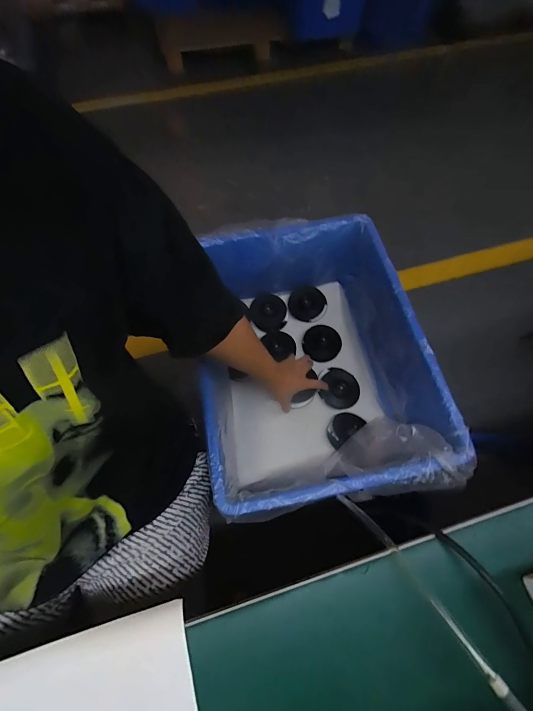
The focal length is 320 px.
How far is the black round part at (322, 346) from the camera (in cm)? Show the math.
Opposite edges: (302, 343), (342, 343)
Actual size: about 10.3 cm
Size in pixels = 342 - 302 = 40 px
Distance from the camera = focal length * actual size / size in pixels = 320 * 10.3 / 40 = 82.4 cm
